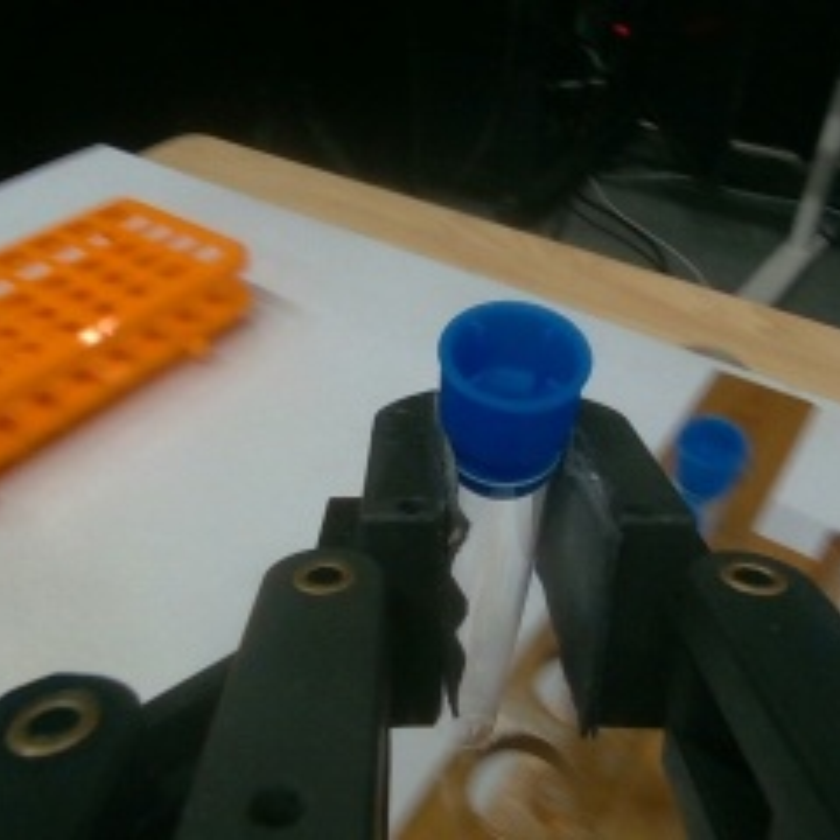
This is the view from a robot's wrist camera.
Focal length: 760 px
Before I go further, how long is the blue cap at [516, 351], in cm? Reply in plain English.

The real-world length of the blue cap at [516, 351] comes to approximately 1.9 cm.

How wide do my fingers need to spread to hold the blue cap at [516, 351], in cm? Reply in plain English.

In reality, the blue cap at [516, 351] is 1.3 cm wide.

